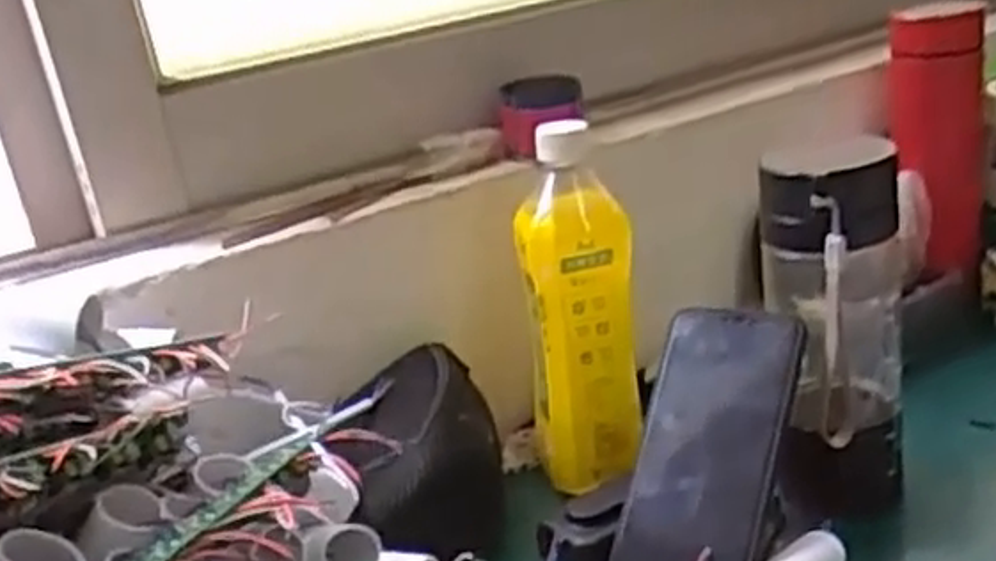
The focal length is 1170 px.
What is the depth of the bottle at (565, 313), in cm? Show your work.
Endpoints: (554, 75), (602, 487)
True span ≈ 24.3 cm
Span in the image = √((602 − 554)² + (487 − 75)²) = 415 px
Depth = focal length × true span / span in the image = 1170 × 24.3 / 415 = 68.5 cm
